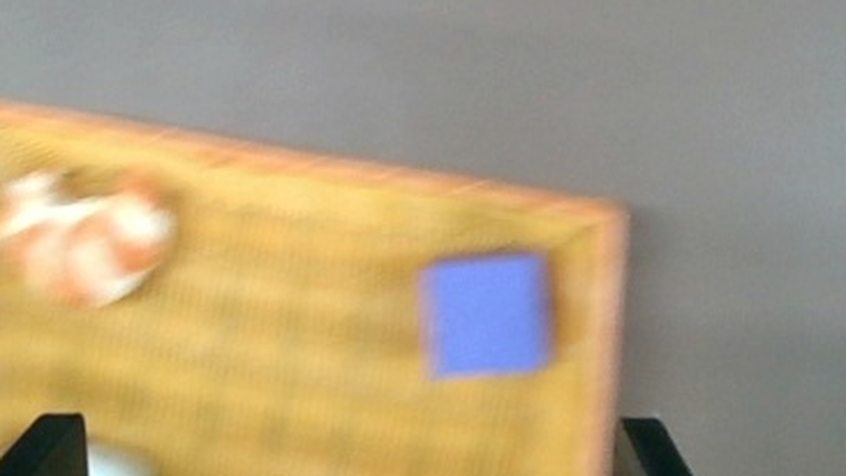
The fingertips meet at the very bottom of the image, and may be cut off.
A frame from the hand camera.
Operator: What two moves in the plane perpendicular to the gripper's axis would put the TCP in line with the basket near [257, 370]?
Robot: left: 8.4 cm, then down: 12.0 cm
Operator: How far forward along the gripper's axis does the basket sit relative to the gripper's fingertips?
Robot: 38.4 cm
